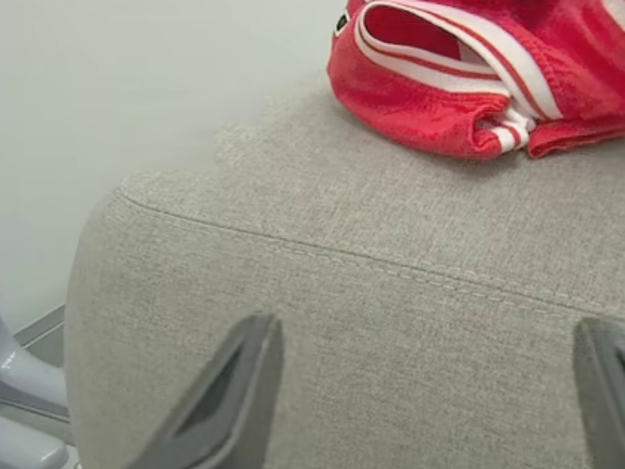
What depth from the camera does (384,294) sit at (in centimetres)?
30.1

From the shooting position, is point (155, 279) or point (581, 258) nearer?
point (581, 258)

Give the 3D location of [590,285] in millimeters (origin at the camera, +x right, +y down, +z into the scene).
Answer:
(109, 20, 274)

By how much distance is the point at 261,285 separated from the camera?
12.87 inches

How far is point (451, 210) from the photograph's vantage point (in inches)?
12.44

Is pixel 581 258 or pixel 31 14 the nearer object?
pixel 581 258

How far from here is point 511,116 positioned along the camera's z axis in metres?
0.338

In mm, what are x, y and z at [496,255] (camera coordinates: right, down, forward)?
(76, 8, 293)

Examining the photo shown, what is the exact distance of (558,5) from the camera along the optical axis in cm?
34.3

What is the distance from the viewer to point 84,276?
15.50 inches

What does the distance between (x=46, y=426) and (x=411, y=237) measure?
0.449 meters

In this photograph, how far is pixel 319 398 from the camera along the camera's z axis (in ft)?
1.016

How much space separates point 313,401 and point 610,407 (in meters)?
0.236

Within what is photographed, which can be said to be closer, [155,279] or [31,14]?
[155,279]

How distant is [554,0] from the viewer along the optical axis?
1.133 ft

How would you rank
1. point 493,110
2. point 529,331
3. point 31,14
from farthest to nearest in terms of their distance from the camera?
point 31,14, point 493,110, point 529,331

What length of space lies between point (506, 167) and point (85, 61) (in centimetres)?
53.2

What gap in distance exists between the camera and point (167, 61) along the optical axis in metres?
0.852

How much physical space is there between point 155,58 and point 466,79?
0.561m

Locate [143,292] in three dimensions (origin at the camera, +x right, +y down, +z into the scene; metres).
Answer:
(-0.080, 0.029, 0.361)

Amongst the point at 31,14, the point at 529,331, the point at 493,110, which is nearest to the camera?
the point at 529,331

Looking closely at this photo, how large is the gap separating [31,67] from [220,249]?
43.9 centimetres

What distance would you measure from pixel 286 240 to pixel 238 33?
2.258ft
